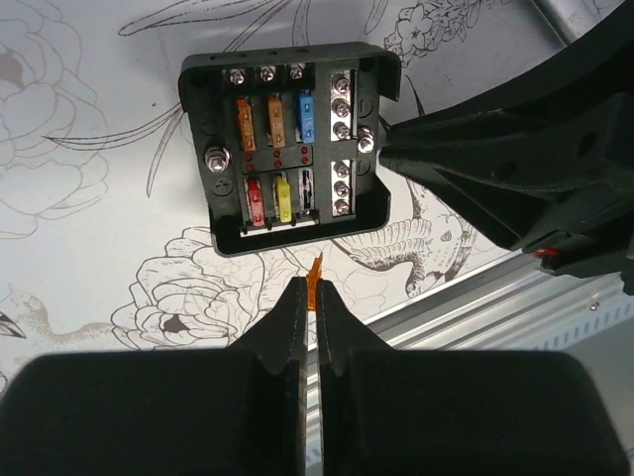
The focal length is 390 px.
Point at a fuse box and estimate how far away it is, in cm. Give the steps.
Pixel: (284, 118)
Opposite edges: (198, 156), (376, 142)
Size in pixels = √((376 − 198)² + (156 − 142)²) = 179 px
Physical size ≈ 8.2 cm
Distance = focal length × physical size ÷ size in pixels = 390 × 8.2 ÷ 179 = 17.9 cm
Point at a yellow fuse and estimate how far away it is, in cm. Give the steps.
Pixel: (282, 188)
Opposite edges: (281, 176), (285, 223)
Size in pixels = √((285 − 281)² + (223 − 176)²) = 47 px
Physical size ≈ 2.2 cm
Distance = focal length × physical size ÷ size in pixels = 390 × 2.2 ÷ 47 = 18.3 cm
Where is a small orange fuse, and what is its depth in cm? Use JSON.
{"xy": [313, 277], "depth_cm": 14.5}
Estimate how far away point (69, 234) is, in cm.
19.3
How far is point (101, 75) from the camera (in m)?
0.16
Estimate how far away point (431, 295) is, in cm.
29.3
